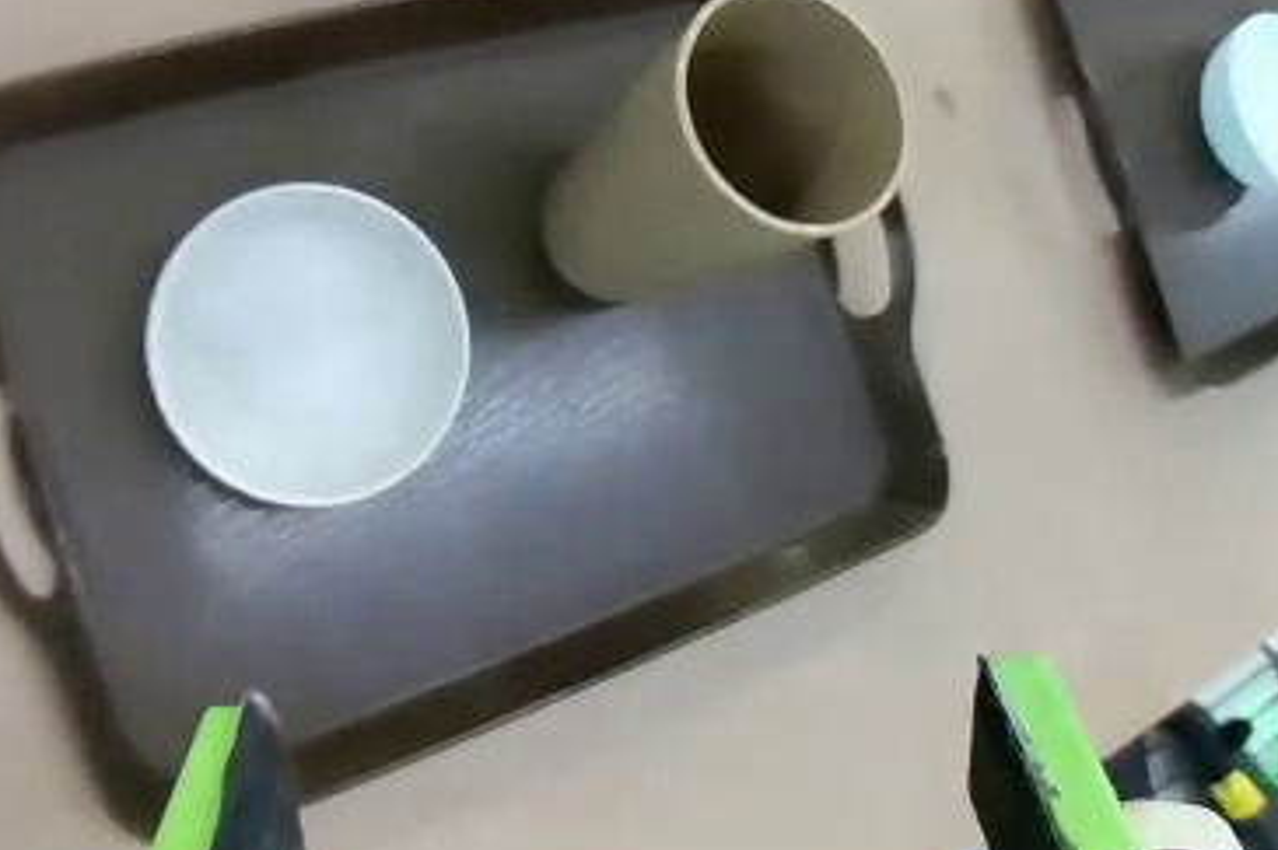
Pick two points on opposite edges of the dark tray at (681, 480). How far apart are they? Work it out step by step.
Physical size ≈ 28.5 cm
Edge pixels: (360, 13), (527, 703)
Size in the image = sqrt((527 - 360)^2 + (703 - 13)^2) = 710 px
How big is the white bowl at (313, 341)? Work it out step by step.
Physical size ≈ 11.8 cm
Edge pixels: (308, 183), (308, 508)
Size in the image = 508 - 183 = 325 px
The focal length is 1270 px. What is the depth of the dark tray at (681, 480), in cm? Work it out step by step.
Distance from the camera = focal length * physical size / size in the image = 1270 * 28.5 / 710 = 51.0 cm
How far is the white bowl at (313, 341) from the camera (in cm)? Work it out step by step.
Distance from the camera = focal length * physical size / size in the image = 1270 * 11.8 / 325 = 46.1 cm
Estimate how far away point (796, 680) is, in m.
0.553
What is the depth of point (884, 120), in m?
0.435
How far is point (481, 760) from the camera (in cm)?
48.2
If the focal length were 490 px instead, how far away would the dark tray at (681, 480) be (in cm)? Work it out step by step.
Distance from the camera = focal length * physical size / size in the image = 490 * 28.5 / 710 = 19.7 cm
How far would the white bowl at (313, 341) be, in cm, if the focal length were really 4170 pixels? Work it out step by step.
Distance from the camera = focal length * physical size / size in the image = 4170 * 11.8 / 325 = 151.4 cm
